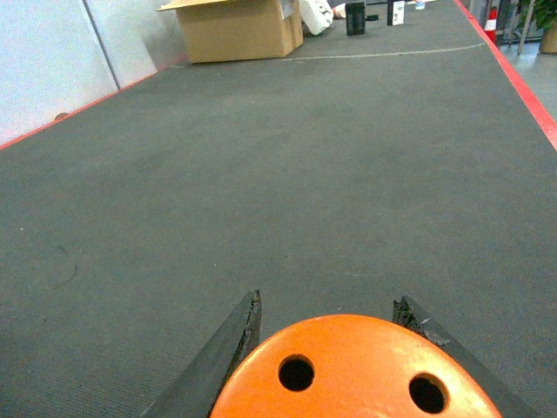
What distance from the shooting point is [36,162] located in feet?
2.72

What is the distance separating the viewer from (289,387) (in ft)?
0.23

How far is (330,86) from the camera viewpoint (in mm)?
1004

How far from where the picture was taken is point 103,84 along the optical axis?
129.7 cm

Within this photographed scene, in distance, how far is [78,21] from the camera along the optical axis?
1.19 m

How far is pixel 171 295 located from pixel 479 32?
4.952 feet

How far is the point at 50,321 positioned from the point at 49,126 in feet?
2.93

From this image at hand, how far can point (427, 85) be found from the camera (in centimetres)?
91.2

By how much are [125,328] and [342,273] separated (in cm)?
24.6

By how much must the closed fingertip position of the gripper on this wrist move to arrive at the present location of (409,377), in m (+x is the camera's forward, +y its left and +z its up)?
(-0.036, -0.015, -0.008)

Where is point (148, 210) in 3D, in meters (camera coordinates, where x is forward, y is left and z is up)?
(0.572, 0.224, 0.010)

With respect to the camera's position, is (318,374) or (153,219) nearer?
(318,374)

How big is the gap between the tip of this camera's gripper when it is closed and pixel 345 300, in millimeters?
278

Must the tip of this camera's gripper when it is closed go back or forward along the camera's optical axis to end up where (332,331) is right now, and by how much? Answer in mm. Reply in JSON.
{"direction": "back", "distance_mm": 33}

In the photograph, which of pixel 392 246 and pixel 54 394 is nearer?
pixel 54 394

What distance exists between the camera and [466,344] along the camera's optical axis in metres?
0.30

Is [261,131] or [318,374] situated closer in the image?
[318,374]

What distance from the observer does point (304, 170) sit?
2.028 feet

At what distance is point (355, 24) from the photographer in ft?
5.23

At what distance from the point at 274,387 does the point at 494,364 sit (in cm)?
29.4

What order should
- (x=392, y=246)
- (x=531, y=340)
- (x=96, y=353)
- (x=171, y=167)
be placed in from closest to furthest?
1. (x=531, y=340)
2. (x=96, y=353)
3. (x=392, y=246)
4. (x=171, y=167)

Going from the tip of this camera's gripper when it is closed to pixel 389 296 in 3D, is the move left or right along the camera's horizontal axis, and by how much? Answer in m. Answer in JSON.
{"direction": "right", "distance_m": 0.101}

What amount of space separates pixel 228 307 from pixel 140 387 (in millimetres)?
111

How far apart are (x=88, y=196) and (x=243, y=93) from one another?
1.926ft

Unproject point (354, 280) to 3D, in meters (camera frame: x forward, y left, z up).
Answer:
(0.386, -0.078, -0.072)

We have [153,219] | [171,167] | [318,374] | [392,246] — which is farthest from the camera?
[171,167]

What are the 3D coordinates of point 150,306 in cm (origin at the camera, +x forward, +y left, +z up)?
(39.7, 15.2, -10.3)
